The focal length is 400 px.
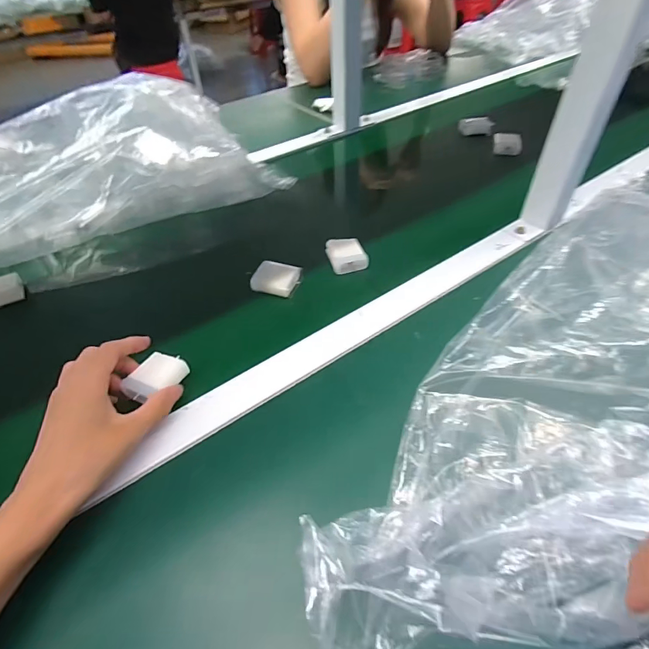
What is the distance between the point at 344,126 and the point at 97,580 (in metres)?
0.794

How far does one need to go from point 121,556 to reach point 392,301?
37.8cm

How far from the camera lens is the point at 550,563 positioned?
0.272 meters

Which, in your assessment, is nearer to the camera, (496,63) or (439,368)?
(439,368)

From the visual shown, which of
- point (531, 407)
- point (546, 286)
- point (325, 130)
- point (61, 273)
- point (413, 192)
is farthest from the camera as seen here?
point (413, 192)

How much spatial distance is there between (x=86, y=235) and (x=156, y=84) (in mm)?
290

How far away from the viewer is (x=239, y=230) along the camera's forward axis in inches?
25.88

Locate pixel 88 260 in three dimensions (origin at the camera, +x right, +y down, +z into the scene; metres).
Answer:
(-0.366, -0.099, 0.625)

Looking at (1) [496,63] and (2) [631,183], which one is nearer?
(2) [631,183]

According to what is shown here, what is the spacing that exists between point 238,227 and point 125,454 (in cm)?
42.9

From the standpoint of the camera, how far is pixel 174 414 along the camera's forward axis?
362 millimetres

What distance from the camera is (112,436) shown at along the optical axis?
312 mm

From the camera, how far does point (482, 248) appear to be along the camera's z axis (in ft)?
1.718

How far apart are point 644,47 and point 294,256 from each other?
1.327 metres

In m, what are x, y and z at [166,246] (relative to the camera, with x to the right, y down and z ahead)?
(-0.260, -0.127, 0.660)

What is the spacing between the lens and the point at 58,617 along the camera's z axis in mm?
264

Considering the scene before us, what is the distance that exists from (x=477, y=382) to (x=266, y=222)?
0.432m

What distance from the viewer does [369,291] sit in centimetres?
48.4

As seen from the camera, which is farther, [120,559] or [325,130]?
[325,130]

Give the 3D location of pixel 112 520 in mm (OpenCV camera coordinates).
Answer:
(-158, 146, 300)

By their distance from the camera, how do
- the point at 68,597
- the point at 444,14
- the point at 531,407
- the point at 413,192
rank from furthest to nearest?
the point at 413,192 → the point at 444,14 → the point at 531,407 → the point at 68,597

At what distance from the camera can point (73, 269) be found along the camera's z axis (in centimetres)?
61.0

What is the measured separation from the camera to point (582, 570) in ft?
0.870
